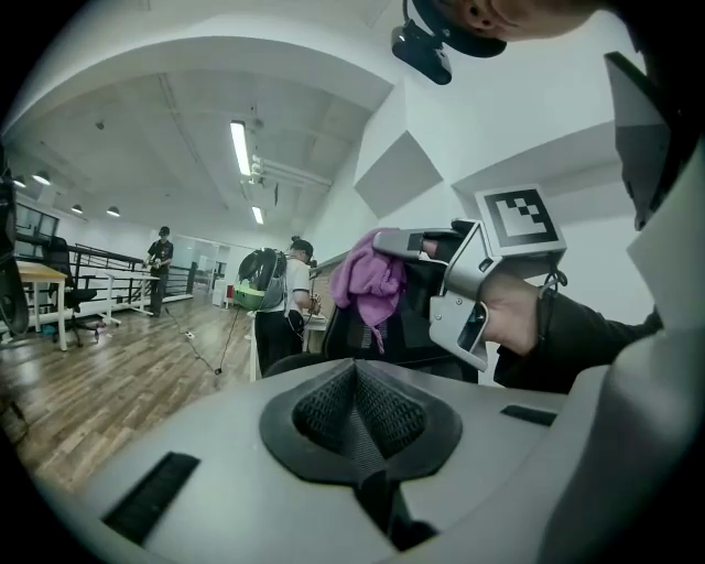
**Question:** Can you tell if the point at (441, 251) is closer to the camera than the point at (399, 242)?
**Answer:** yes

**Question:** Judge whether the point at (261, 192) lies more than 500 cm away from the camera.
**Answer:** no

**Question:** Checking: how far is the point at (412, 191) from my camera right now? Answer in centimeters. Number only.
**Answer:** 58.7

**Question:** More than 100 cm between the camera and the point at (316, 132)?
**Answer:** yes

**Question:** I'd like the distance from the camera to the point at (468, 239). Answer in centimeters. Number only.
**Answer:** 12.0

